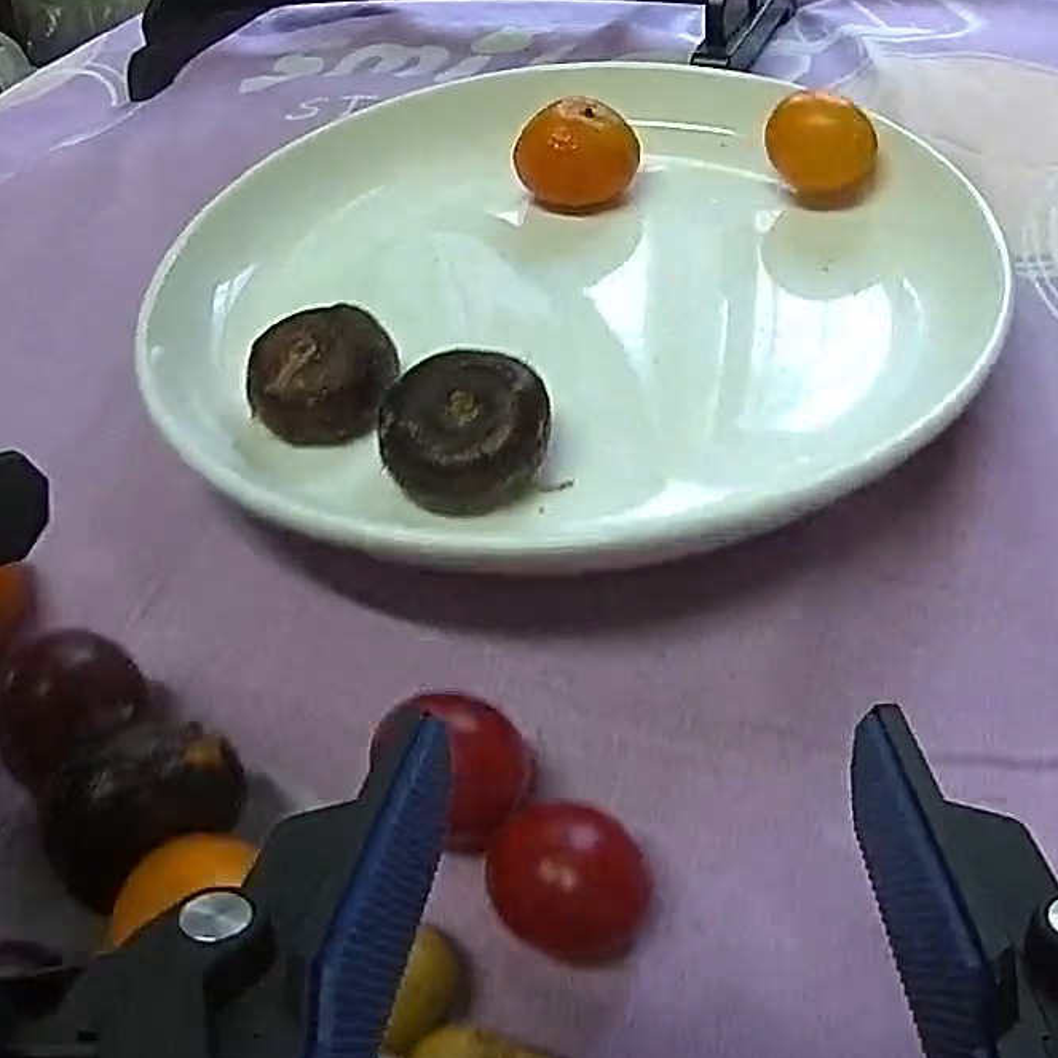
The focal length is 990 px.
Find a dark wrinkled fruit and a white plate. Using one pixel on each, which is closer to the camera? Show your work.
Dark wrinkled fruit: pixel (468, 420), depth ≈ 22.7 cm
White plate: pixel (742, 355), depth ≈ 27.5 cm
Depths: 22.7 < 27.5
Answer: dark wrinkled fruit
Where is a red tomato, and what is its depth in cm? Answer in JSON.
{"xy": [565, 867], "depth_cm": 15.6}
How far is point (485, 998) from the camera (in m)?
0.160
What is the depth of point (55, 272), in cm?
34.1
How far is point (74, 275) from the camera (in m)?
0.338
